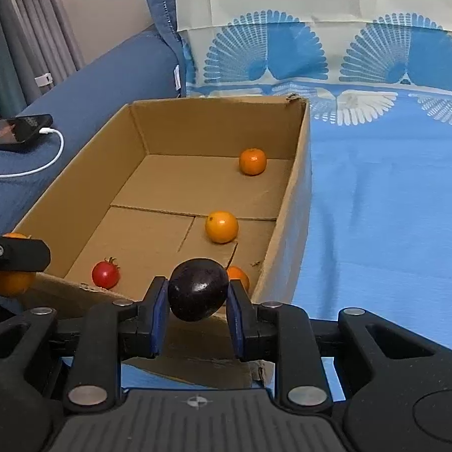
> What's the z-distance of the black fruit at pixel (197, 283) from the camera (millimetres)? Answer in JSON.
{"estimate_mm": 127}
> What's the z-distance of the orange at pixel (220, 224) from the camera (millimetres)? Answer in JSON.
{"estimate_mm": 425}
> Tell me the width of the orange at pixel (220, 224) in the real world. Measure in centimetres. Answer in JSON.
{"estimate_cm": 3.8}
